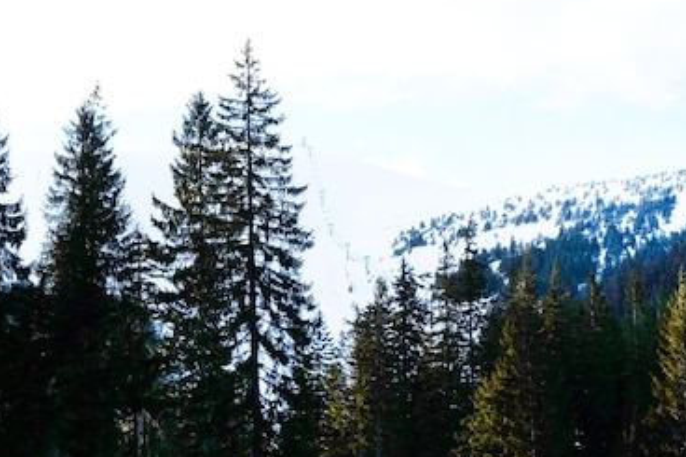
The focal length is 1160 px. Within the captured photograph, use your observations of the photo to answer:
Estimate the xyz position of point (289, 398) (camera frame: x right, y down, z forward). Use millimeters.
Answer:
(-1713, 5469, 37101)

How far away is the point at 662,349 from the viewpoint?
62263mm

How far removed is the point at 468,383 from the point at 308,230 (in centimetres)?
3777

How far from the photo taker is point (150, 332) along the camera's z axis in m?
42.2

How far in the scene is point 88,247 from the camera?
136 ft

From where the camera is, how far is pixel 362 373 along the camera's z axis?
74147 mm

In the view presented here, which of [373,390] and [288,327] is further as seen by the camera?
[373,390]

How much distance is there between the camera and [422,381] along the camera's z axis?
74116mm

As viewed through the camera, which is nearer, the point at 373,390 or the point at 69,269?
the point at 69,269

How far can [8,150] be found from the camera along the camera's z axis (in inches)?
1729

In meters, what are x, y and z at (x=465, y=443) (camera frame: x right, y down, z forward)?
(7.10, 12.47, 67.13)

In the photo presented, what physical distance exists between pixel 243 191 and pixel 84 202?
7.32 m

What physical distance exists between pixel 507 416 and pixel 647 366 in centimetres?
2097

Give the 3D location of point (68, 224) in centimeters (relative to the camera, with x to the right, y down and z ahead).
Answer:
(-1007, -14, 4213)

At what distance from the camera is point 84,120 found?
43573 millimetres

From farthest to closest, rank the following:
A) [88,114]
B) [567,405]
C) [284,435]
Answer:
[567,405], [88,114], [284,435]

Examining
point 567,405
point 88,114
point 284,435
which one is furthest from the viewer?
point 567,405

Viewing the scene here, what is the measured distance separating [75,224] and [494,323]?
43.3m

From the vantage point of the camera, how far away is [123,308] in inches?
1624

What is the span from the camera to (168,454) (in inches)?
1612

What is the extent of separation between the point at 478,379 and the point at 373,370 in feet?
22.8

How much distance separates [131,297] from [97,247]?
7.84 feet
